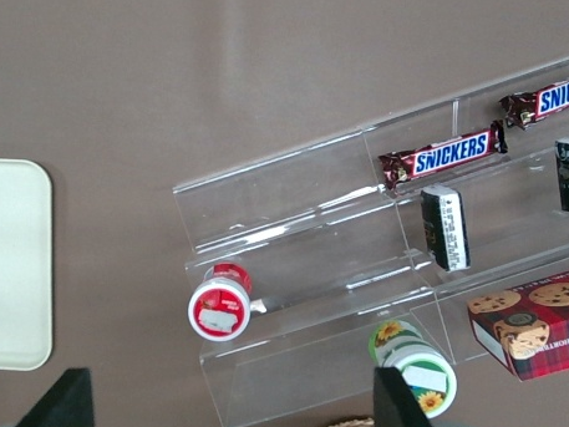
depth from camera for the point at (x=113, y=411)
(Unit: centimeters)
The point at (x=113, y=411) sits about 61.8 centimeters away.
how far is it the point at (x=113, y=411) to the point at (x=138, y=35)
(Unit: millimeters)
~458 millimeters
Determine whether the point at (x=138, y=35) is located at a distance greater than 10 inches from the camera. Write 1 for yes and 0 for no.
1
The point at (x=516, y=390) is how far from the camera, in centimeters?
It's about 61.8 centimeters away.
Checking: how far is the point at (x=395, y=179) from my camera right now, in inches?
20.1 inches.
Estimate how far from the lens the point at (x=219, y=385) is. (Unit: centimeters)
About 52.2 centimeters from the camera.
